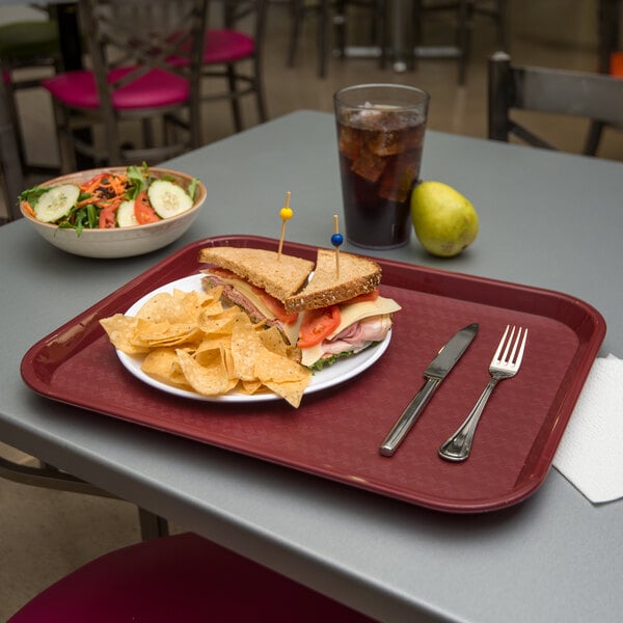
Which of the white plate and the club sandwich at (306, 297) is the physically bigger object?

the white plate

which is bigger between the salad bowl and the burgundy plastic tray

the burgundy plastic tray

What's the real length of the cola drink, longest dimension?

0.158 m

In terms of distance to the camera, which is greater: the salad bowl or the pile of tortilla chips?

the salad bowl

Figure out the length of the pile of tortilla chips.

0.166 m

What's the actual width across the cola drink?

0.075 m

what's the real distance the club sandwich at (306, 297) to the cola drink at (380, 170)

0.270 m

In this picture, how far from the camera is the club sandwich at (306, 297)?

0.953 m

